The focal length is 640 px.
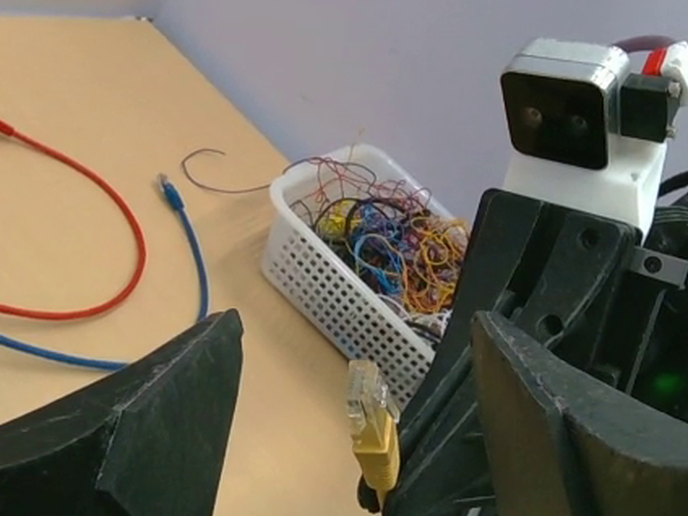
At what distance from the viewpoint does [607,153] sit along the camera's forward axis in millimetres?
226

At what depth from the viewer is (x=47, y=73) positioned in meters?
0.71

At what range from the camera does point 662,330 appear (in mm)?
296

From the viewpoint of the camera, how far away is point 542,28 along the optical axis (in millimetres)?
709

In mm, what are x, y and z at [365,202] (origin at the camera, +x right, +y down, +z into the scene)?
(27, -65, 743)

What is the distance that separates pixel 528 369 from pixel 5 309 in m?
0.47

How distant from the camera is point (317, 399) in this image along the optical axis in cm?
61.1

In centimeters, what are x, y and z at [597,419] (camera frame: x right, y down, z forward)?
(3.3, 2.1, 8.0)

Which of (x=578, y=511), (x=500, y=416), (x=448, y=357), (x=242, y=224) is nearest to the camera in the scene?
(x=578, y=511)

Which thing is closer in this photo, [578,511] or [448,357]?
[578,511]

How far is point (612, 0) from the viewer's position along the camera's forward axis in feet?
2.20

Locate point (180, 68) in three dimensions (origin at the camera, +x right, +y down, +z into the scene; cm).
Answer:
(-22.3, -26.0, 88.2)

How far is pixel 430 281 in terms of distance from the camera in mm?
685

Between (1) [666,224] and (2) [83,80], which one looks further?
(2) [83,80]

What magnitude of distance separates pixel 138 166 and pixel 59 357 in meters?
0.27

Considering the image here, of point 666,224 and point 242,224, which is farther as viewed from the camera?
point 242,224

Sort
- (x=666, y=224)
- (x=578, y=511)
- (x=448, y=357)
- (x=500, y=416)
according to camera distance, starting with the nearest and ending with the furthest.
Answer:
(x=578, y=511)
(x=500, y=416)
(x=448, y=357)
(x=666, y=224)

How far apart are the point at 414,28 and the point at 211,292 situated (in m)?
0.41

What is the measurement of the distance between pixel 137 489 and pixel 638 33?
2.397 ft

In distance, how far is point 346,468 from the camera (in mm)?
573

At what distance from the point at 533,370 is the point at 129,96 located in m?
0.75

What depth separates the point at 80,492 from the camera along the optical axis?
0.07m

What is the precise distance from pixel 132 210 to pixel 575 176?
50.0 centimetres
